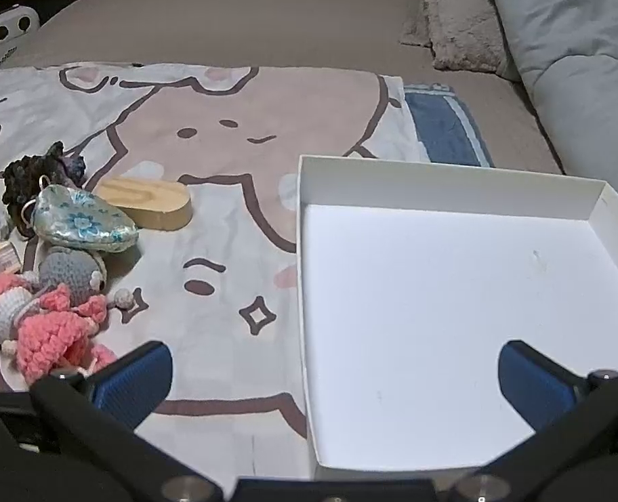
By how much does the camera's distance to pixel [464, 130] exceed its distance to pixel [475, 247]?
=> 14.3cm
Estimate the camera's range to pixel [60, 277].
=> 33.8cm
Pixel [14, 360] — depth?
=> 32.2cm
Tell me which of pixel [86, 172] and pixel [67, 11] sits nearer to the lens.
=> pixel [86, 172]
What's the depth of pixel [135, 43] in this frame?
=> 76.2cm
